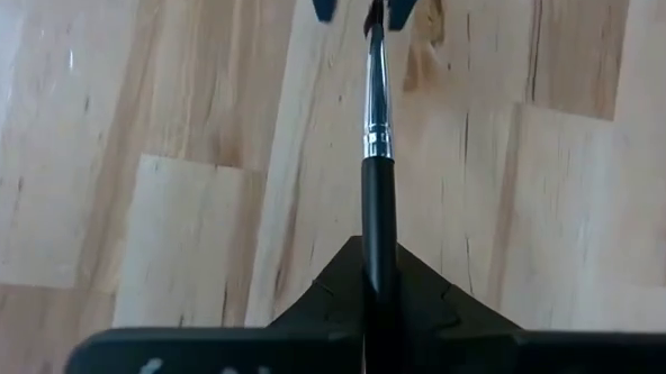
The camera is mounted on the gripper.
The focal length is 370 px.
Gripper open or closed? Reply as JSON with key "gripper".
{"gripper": "open"}
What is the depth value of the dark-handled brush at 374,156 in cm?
8.4 cm
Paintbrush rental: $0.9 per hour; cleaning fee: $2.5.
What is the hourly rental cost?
$0.9 per hour
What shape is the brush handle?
Long, thin and rounded
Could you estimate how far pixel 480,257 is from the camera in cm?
13.5 cm
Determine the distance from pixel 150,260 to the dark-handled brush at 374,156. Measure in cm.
8.9 cm
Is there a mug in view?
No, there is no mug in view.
